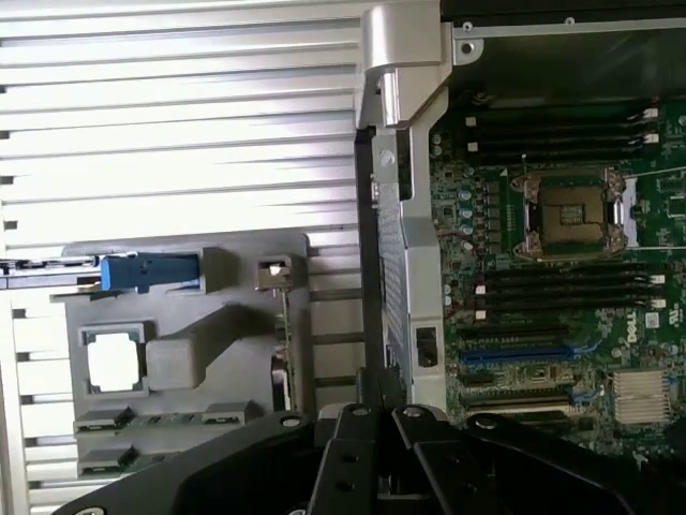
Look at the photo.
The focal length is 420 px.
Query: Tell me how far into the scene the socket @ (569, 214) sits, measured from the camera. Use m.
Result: Close to 0.357 meters.
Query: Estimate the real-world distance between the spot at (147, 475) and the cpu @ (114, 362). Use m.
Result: ~0.312 meters
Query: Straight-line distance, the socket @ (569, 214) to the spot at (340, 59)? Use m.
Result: 0.237 meters or so.
